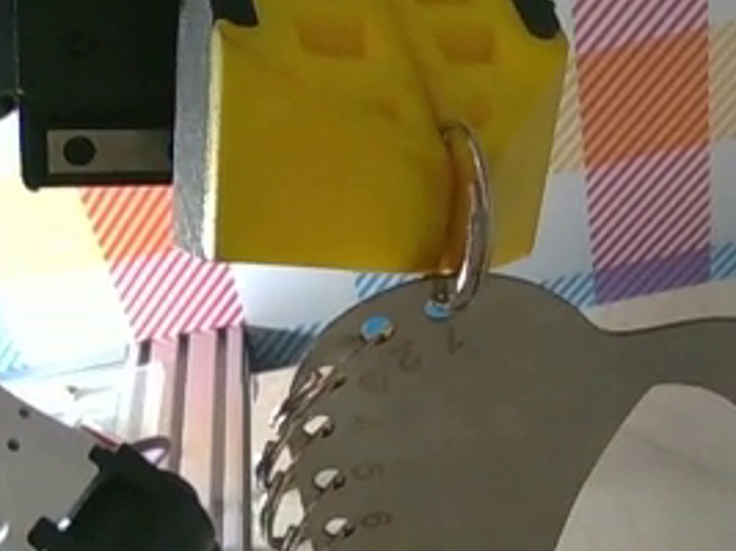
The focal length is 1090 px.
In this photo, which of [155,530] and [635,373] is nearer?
[635,373]

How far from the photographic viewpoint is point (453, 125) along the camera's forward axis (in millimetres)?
133

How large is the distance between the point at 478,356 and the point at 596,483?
1.705 ft

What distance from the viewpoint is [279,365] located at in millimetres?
823

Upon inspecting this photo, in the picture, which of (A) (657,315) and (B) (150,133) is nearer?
(B) (150,133)

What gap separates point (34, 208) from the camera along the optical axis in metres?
0.743

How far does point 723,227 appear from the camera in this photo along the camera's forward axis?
2.653 ft

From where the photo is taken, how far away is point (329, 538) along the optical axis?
138mm

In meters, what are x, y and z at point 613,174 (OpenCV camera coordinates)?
(0.171, -0.071, 0.771)

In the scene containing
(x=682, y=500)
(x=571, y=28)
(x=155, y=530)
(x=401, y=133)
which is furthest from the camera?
(x=571, y=28)

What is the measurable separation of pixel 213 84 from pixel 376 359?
41 mm

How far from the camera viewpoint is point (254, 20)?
14.0 cm

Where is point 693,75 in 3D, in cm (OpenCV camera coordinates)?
(21.6, -13.3, 73.4)

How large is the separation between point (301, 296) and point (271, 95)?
67.6 cm

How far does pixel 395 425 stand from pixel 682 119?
665 millimetres

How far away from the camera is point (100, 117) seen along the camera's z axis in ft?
0.641

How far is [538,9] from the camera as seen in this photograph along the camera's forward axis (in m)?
0.157

